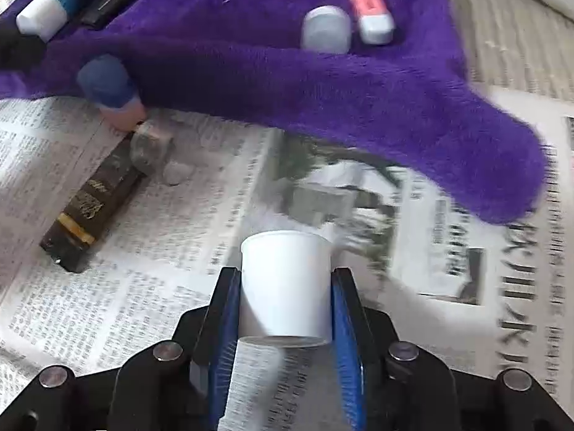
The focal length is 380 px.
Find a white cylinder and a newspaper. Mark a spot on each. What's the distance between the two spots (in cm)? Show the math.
White cylinder: pixel (286, 307), depth ≈ 9.8 cm
Newspaper: pixel (540, 292), depth ≈ 11.5 cm
Gap across the image ≈ 9.6 cm
Depth gap = 11.5 - 9.8 = 1.7 cm
Total distance = √(gap across the image² + depth gap²) = √(9.6² + 1.7²) = 9.7 cm
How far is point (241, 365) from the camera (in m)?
0.117
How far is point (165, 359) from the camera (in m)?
0.074
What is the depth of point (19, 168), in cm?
18.1
